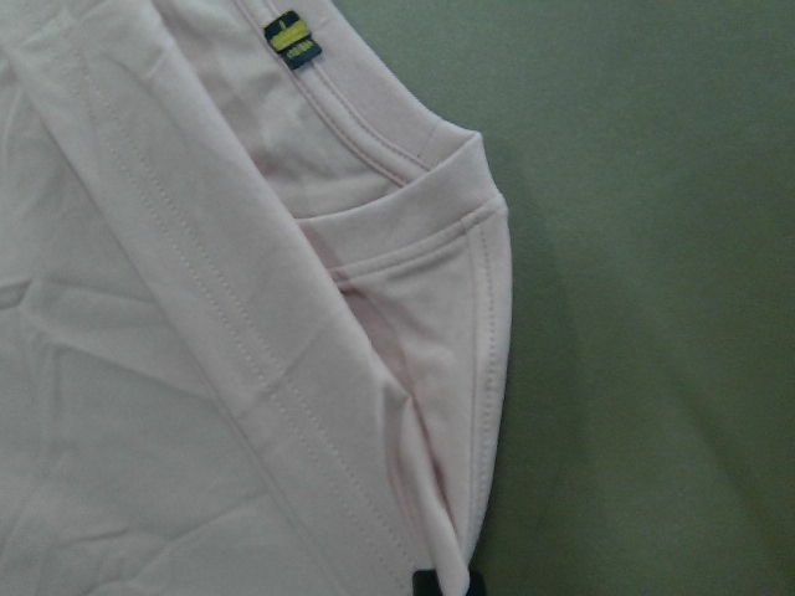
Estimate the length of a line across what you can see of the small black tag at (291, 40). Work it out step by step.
Physical size ≈ 1.1 cm
Edge pixels: (276, 50), (307, 30)
Apparent size = √((307 - 276)² + (50 - 30)²) = 37 px
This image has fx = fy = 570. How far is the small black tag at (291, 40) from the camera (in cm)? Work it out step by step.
Distance = focal length × physical size / apparent size = 570 × 1.1 / 37 = 16.9 cm
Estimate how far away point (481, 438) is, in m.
0.16
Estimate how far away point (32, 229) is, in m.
0.18
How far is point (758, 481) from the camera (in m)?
0.16
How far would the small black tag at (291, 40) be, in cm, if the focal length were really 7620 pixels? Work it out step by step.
Distance = focal length × physical size / apparent size = 7620 × 1.1 / 37 = 226.5 cm
